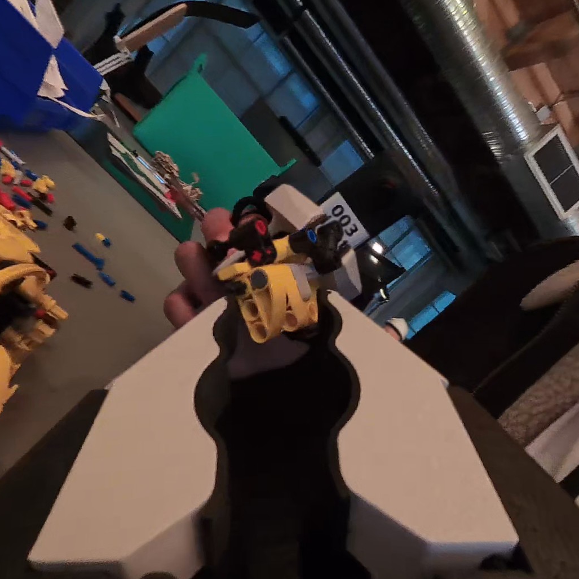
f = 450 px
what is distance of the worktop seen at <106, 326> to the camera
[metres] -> 0.335 m
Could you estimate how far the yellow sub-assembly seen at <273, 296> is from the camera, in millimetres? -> 134 mm
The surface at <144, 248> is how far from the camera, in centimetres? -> 57.9 cm
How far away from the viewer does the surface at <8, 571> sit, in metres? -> 0.057 m
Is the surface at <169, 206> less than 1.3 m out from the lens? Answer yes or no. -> yes
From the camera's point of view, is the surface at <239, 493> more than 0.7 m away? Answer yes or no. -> no
